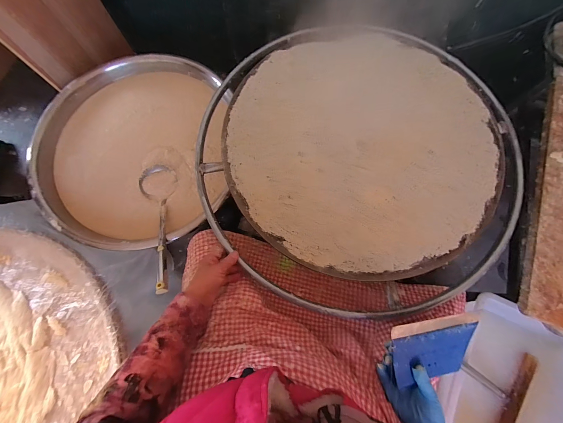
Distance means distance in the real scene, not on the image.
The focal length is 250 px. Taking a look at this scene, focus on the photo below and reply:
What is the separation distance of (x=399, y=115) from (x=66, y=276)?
2.938 ft

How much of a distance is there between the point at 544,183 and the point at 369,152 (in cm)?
37.8

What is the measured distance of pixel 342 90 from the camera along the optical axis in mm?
566

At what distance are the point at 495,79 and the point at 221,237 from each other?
1.230 meters

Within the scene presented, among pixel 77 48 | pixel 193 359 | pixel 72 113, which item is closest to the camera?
pixel 193 359

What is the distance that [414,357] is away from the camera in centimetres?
42.0

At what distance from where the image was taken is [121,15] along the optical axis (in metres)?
1.032

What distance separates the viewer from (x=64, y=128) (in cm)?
75.3

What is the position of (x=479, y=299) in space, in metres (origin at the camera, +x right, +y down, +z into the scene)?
(0.474, 0.211, 0.605)

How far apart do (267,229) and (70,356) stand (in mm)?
588

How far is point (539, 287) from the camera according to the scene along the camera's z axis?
473 mm

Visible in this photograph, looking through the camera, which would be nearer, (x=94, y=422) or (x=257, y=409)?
(x=257, y=409)

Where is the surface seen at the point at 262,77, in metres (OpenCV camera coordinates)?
(-0.043, -0.305, 0.576)

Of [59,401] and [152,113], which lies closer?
[59,401]

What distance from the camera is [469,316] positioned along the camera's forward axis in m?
0.449

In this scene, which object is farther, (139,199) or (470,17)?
(470,17)

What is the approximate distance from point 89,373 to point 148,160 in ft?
1.832

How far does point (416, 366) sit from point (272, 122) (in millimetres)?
529

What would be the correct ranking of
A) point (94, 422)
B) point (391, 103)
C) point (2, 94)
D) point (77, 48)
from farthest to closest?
point (2, 94)
point (77, 48)
point (391, 103)
point (94, 422)

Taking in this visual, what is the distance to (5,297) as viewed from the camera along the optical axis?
2.126 feet

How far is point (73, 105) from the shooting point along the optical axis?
0.756 metres

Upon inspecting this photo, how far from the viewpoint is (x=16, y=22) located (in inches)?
26.01

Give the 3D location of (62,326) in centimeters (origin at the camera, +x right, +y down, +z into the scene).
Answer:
(-54.2, 28.5, 62.5)
